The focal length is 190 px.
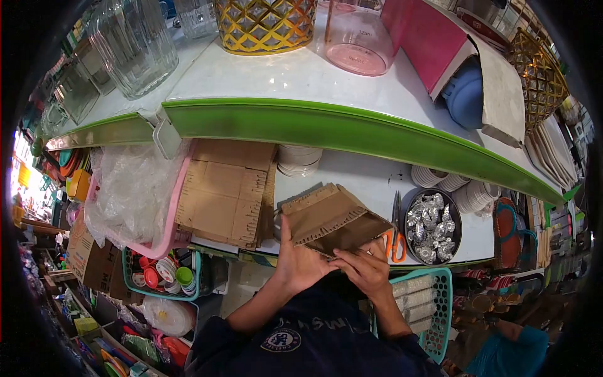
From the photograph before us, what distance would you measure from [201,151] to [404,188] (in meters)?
0.511

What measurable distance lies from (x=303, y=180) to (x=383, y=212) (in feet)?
0.741

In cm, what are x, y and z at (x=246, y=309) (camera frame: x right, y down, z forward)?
(-11.7, 24.2, 31.1)

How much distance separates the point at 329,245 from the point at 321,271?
5.5 cm

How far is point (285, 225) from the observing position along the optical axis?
308mm

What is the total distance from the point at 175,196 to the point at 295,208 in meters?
0.246

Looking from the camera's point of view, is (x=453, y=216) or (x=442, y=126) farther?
(x=453, y=216)

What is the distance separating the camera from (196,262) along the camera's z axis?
0.615 metres

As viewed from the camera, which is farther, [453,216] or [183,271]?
[183,271]

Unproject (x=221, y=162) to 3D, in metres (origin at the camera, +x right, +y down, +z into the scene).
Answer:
(-0.155, -0.044, 0.329)

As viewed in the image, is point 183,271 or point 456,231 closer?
point 456,231

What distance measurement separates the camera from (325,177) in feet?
1.595

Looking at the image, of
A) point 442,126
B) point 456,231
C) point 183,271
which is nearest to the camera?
point 442,126

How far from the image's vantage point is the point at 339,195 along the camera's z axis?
1.279 feet

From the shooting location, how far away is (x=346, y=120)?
0.121 metres

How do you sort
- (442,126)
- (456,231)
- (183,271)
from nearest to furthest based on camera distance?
(442,126)
(456,231)
(183,271)

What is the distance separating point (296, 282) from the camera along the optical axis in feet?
0.965

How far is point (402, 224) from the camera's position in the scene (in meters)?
0.443

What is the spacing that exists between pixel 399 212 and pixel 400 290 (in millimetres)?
299

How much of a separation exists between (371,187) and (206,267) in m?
0.751

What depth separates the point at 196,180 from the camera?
0.316 meters

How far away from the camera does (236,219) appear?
0.310 m

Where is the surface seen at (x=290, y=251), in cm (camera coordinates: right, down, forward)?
(-2.6, 10.5, 30.1)
